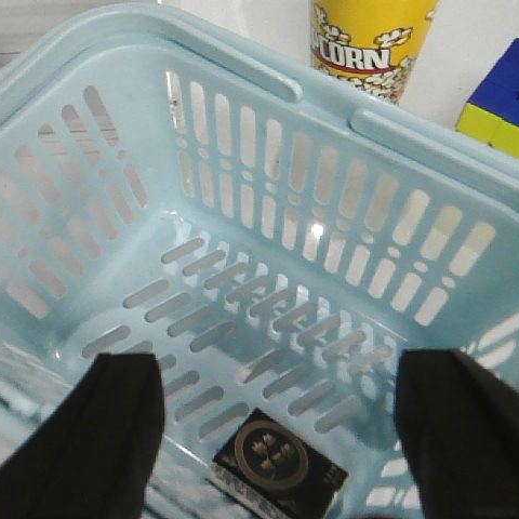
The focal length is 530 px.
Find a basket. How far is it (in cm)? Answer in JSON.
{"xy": [156, 186], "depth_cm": 42.5}
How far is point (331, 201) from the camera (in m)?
0.339
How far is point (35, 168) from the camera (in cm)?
31.8
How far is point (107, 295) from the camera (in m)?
0.419
